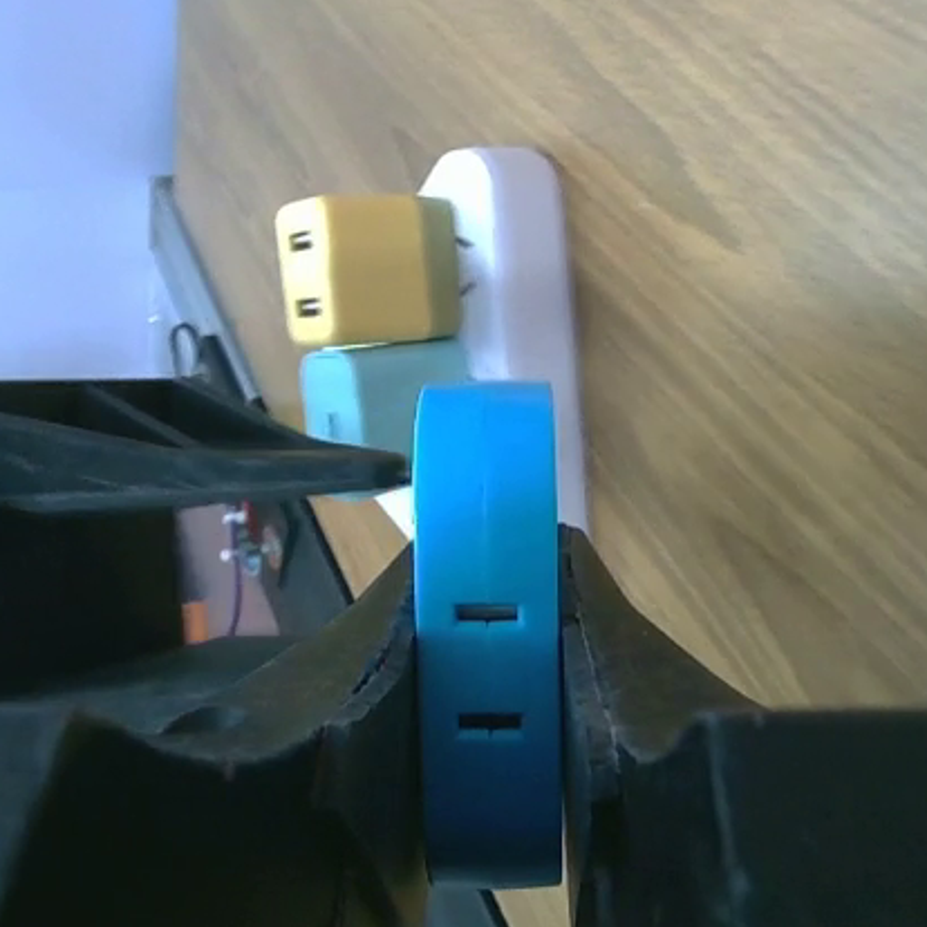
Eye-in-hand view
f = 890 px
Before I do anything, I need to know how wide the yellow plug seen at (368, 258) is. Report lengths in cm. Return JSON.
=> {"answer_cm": 4.9}
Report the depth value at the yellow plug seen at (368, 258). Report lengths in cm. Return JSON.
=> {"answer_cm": 23.9}
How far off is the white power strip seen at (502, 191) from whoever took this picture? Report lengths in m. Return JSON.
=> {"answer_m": 0.251}
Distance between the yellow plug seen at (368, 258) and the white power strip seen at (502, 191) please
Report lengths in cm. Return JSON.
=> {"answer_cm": 4.3}
